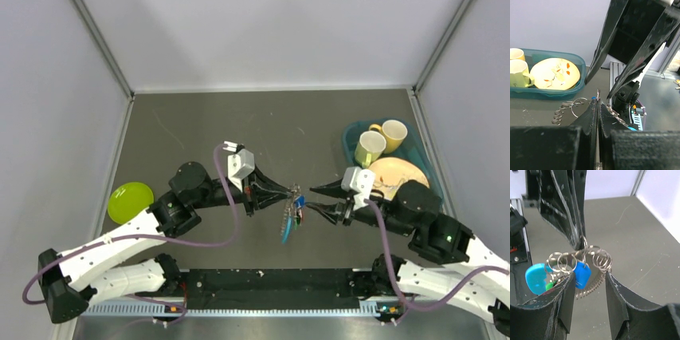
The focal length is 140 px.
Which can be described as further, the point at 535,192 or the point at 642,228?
the point at 642,228

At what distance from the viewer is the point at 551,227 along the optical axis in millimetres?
632

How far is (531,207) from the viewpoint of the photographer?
18.4 centimetres

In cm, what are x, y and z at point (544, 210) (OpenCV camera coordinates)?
(-6.7, -5.8, 18.2)

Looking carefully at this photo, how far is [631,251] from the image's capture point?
2.052ft

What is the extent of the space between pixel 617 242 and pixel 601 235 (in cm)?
8.1

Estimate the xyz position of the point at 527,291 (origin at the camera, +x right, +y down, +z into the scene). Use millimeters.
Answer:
(-218, 119, 440)

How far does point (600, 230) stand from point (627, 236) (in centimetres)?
13.5

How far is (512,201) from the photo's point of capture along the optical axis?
2.284 ft

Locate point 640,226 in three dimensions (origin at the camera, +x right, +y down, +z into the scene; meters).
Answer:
(0.242, -0.153, 0.745)

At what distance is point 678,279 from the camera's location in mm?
575

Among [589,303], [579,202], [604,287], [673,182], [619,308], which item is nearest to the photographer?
[619,308]

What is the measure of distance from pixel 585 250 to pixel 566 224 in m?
0.04

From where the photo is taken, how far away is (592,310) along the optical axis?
444 millimetres

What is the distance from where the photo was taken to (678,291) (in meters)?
0.54

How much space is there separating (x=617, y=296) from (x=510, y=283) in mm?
466

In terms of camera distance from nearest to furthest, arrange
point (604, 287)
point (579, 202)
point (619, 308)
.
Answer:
point (619, 308)
point (579, 202)
point (604, 287)

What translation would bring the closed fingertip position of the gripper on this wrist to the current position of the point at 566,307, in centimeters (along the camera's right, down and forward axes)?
(-1.5, 1.4, -5.4)

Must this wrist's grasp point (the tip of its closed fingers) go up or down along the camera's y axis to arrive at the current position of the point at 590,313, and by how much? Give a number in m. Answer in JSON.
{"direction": "down", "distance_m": 0.163}

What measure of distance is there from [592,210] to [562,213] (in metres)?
0.63

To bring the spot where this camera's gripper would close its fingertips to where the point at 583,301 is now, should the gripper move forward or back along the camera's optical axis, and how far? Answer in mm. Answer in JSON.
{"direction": "forward", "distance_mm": 306}

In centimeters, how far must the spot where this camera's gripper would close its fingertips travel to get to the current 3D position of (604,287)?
36.3

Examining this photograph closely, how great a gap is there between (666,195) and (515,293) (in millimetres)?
852

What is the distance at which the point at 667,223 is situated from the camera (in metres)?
0.79

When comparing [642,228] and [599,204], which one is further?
[599,204]

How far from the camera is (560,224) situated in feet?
0.58
